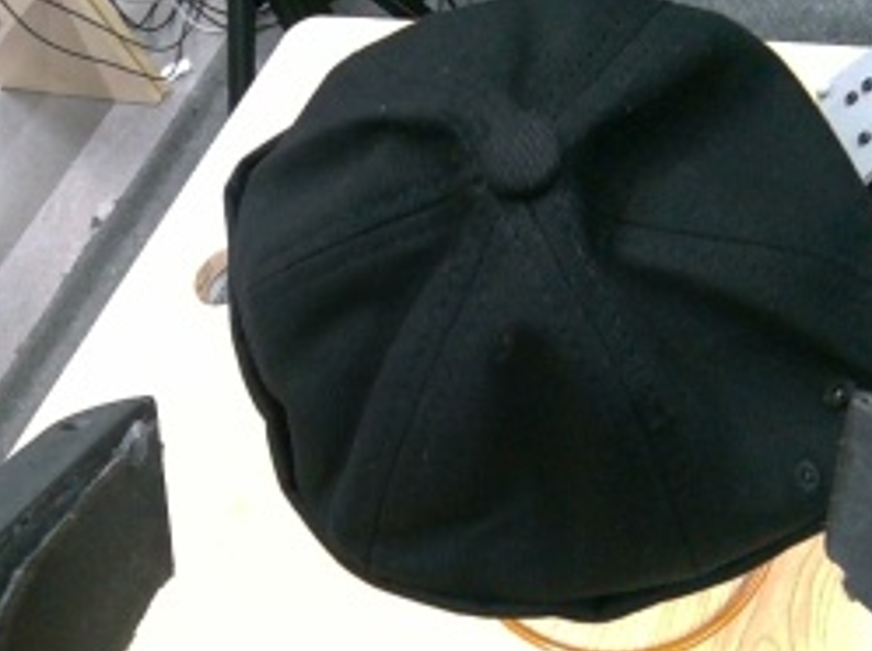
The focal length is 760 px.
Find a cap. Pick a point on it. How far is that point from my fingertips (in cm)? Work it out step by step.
Where the fingertips would meet: at (482, 435), depth ≈ 11.4 cm
Cap: at (572, 295), depth ≈ 15.7 cm
Ahead = object depth − fingertip depth = 15.7 − 11.4 = 4.3 cm
Right of the fingertips ≈ 2.2 cm
Down from the fingertips ≈ -2.6 cm
Distance = √(ahead² + right² + down²) = √(4.3² + 2.2² + (-2.6)²) = 5.5 cm
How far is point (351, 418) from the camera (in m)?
0.190
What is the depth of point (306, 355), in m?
0.191
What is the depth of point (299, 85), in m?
0.597
